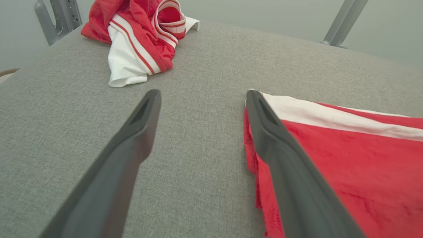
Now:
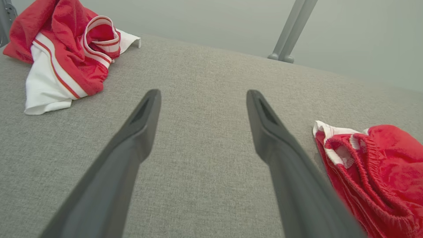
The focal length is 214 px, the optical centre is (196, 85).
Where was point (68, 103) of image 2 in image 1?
[145, 78]
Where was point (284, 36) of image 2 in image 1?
[338, 22]
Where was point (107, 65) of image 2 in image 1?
[173, 46]
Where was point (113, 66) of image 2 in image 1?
[177, 47]
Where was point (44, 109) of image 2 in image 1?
[125, 82]
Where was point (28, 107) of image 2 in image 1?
[112, 79]
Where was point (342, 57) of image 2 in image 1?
[403, 46]
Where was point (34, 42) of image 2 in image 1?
[111, 22]
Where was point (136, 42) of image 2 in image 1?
[196, 25]
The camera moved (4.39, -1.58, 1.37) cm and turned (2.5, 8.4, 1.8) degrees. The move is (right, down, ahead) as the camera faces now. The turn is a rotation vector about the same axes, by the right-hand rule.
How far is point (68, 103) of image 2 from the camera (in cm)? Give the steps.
In image 1: (145, 78)
Lens distortion: small
Without the rotation = (145, 78) rotated by (-2.5, -8.4, -1.8) degrees = (110, 89)
Shift in x = 110 - 68 = 42 px
Pixels from centre = 110 - 196 = -86 px
Depth = (focal length · move right - pixels from centre · move ahead) / shift = (214 · 4.39 - (-86) · 1.37) / 42 = (939.46 - (-117.82)) / 42 = 1057.28 / 42 = 25.2 cm
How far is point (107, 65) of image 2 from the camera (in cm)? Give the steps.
In image 1: (173, 46)
Lens distortion: small
Without the rotation = (173, 46) rotated by (-2.5, -8.4, -1.8) degrees = (140, 56)
Shift in x = 140 - 107 = 33 px
Pixels from centre = 140 - 196 = -56 px
Depth = (focal length · move right - pixels from centre · move ahead) / shift = (214 · 4.39 - (-56) · 1.37) / 33 = (939.46 - (-76.72)) / 33 = 1016.18 / 33 = 30.8 cm
